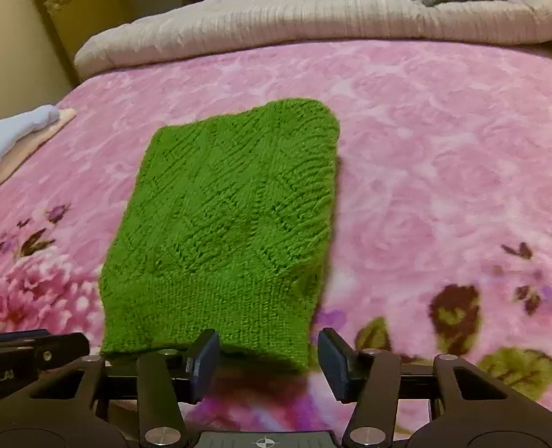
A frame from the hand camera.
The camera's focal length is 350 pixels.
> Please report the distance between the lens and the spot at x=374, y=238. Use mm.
I'd say 296mm.
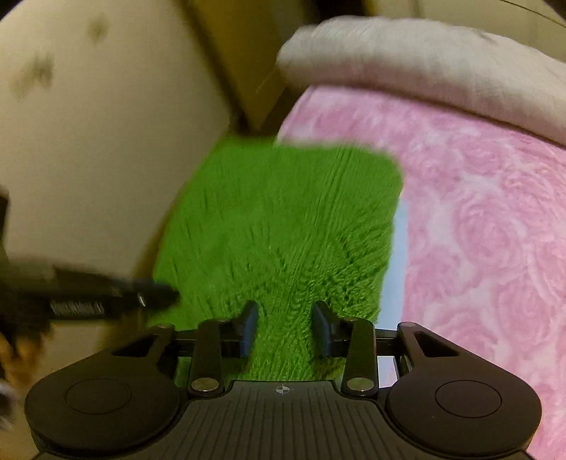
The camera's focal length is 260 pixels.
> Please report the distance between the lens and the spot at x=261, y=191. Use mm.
I'd say 248mm.
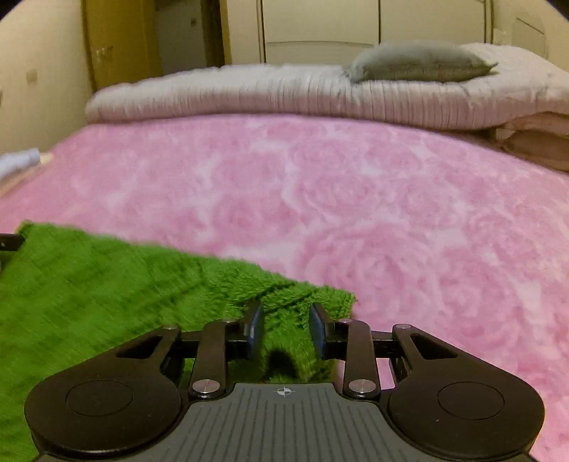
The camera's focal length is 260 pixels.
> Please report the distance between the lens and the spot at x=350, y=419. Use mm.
I'd say 46mm.
